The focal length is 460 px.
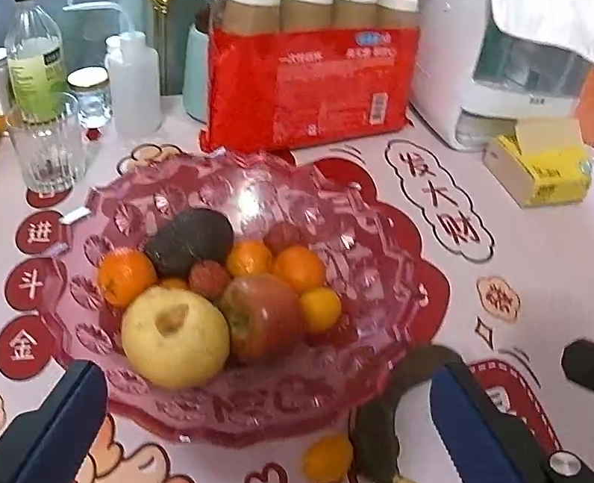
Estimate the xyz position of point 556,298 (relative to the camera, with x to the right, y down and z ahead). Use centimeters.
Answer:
(28.2, 6.0, 43.9)

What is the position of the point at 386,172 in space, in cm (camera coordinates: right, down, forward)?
(11.0, -8.5, 55.3)

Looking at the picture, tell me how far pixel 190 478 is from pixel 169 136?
1.337 ft

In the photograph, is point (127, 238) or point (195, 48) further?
point (195, 48)

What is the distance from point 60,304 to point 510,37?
1.841 feet

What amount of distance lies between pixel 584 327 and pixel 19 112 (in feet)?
2.308

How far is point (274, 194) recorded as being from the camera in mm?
420

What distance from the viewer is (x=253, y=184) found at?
1.380 ft

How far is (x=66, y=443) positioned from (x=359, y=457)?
24.1cm

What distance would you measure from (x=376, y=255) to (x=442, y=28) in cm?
36.3

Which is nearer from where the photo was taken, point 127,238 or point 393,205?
point 127,238

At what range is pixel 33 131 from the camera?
0.395 m

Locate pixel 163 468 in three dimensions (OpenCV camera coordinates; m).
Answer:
(-0.088, 0.154, 0.274)

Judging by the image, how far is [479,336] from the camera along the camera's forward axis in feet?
1.288

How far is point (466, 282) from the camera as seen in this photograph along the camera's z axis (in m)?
0.439

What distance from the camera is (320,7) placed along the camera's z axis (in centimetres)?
45.4

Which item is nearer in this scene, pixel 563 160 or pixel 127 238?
pixel 127 238

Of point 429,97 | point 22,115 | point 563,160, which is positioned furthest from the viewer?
point 429,97

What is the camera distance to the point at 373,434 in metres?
0.290

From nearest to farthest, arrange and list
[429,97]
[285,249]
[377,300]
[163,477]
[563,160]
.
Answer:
[163,477]
[377,300]
[285,249]
[563,160]
[429,97]

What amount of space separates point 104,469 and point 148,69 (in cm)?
42.8

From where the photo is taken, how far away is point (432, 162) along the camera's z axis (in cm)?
58.4

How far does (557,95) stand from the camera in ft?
1.842
